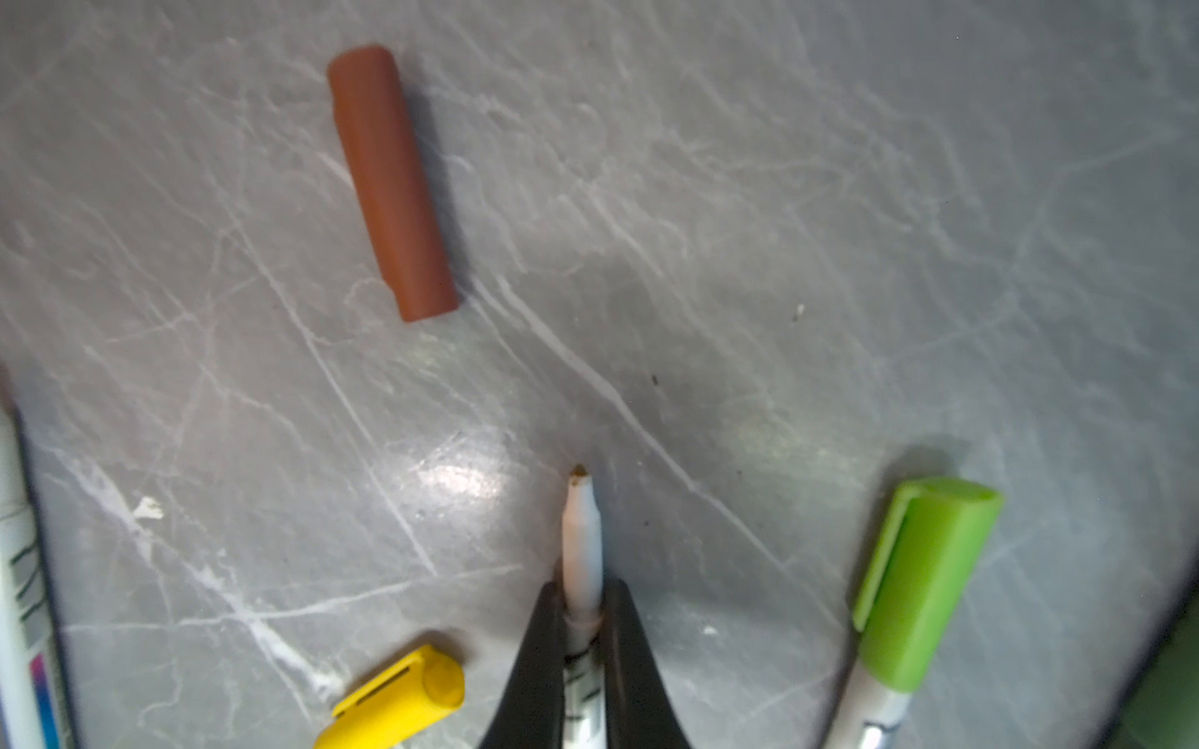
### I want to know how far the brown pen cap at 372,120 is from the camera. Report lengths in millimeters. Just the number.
70

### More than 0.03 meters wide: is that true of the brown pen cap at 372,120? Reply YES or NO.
NO

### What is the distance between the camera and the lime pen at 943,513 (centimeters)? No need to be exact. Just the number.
8

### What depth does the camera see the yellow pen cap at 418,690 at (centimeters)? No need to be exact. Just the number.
9

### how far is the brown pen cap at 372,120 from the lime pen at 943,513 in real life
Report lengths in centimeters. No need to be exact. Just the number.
12

